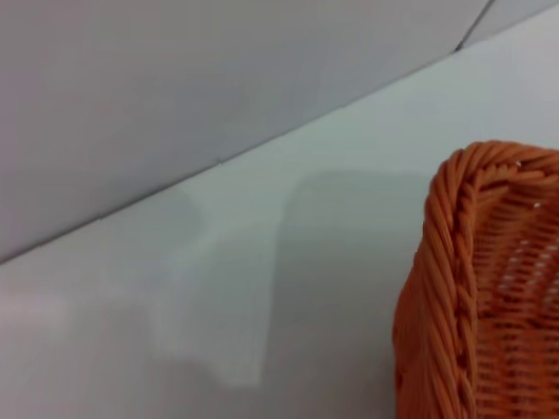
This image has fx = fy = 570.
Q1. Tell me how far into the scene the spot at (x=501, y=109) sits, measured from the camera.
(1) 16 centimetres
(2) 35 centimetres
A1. (2) 35 centimetres

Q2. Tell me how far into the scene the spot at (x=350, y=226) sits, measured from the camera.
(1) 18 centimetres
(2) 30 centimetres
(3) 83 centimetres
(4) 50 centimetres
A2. (2) 30 centimetres

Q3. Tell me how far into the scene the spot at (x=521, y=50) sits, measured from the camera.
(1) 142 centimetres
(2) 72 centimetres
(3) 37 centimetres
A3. (3) 37 centimetres

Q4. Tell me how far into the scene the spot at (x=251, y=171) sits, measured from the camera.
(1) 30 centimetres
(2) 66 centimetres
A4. (1) 30 centimetres

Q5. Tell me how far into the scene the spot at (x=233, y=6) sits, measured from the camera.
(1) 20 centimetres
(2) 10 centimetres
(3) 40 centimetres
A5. (1) 20 centimetres

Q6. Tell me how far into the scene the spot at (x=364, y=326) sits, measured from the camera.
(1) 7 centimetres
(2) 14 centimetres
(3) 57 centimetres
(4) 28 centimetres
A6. (4) 28 centimetres

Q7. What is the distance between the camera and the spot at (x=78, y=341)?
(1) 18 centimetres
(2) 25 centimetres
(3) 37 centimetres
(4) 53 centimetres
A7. (2) 25 centimetres

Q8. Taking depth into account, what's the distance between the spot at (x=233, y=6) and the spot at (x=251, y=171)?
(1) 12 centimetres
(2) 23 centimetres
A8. (1) 12 centimetres

